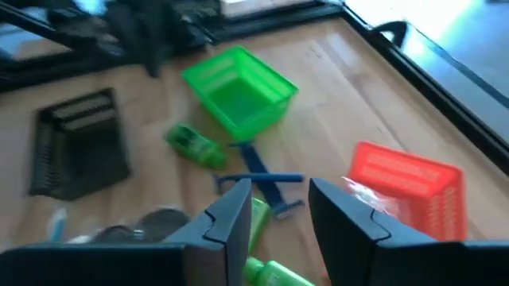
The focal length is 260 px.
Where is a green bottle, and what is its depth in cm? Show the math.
Pixel: (192, 144)
Edge pixels: (190, 158), (203, 136)
Span in pixels = sqrt((203 - 190)**2 + (158 - 136)**2) = 26 px
Actual span ~ 3.6 cm
Depth = focal length * actual span / span in pixels = 260 * 3.6 / 26 = 36.0 cm
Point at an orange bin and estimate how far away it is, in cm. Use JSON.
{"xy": [412, 179], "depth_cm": 30.2}
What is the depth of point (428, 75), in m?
0.421
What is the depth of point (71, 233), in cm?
30.4
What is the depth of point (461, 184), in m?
0.261
